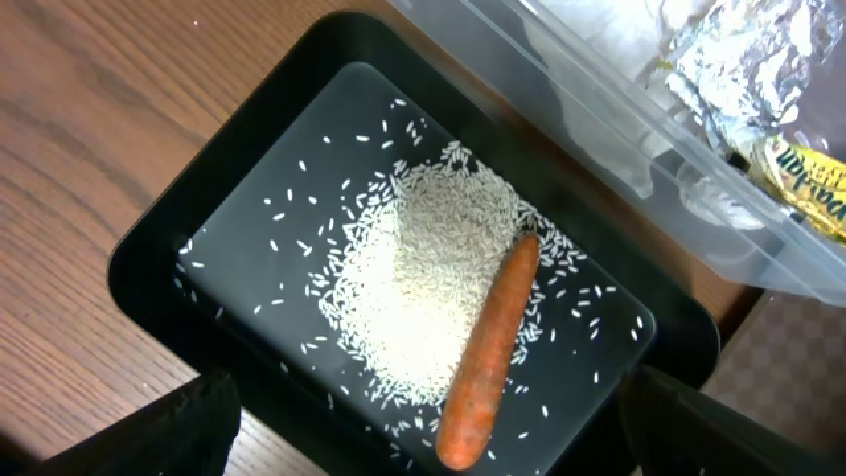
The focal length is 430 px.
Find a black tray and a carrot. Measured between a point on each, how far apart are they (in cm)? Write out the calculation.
Black tray: at (157, 251), depth ≈ 22.5 cm
Carrot: at (488, 356), depth ≈ 22.9 cm
Gap across the image ≈ 18.3 cm
Depth gap = 22.9 - 22.5 = 0.4 cm
Distance = sqrt(gap across the image^2 + depth gap^2) = sqrt(18.3^2 + 0.4^2) = 18.3 cm
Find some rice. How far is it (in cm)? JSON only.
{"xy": [423, 286], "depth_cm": 24.8}
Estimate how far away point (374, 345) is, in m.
0.247
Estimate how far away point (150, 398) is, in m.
0.240
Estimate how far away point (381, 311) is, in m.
0.247
